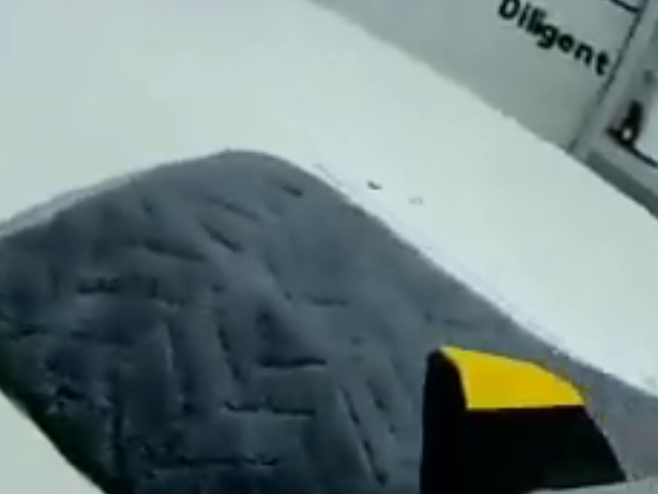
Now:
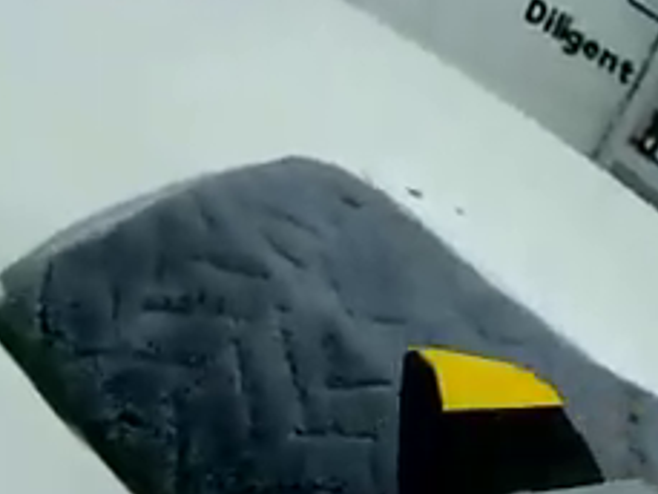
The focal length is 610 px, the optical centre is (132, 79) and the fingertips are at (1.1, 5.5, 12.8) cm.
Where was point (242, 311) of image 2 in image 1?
[176, 293]
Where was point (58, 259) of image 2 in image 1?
[1, 246]
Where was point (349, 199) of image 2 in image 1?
[290, 188]
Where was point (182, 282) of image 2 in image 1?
[116, 265]
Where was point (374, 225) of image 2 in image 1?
[318, 213]
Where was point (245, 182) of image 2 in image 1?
[185, 173]
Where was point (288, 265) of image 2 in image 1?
[224, 249]
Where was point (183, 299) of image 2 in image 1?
[116, 280]
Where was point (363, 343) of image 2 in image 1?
[300, 323]
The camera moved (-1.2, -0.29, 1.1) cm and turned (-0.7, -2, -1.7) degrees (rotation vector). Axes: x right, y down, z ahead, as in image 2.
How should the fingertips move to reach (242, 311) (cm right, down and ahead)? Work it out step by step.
In image 1: (176, 293)
Lens distortion: too large to triangulate
Depth by eye ≈ 14.1 cm
Right of the camera ≈ 2.7 cm
Down from the camera ≈ 5.7 cm
Offset = (right, down, depth) - fingertips = (2.7, 5.7, 14.1) - (1.1, 5.5, 12.8) = (1.6, 0.2, 1.3) cm
Between the fingers? maybe
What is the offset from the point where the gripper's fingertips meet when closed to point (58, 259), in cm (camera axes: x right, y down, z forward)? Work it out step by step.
In image 1: (1, 246)
Lens distortion: too large to triangulate
Depth by eye ≈ 14.5 cm
Right of the camera = (x - centre x) × depth / focal length = (58 - 132) × 14.5 / 610 = -1.8 cm
Down from the camera = (y - centre y) × depth / focal length = (259 - 79) × 14.5 / 610 = 4.3 cm
Offset = (right, down, depth) - fingertips = (-1.8, 4.3, 14.5) - (1.1, 5.5, 12.8) = (-2.9, -1.2, 1.7) cm
Between the fingers? no
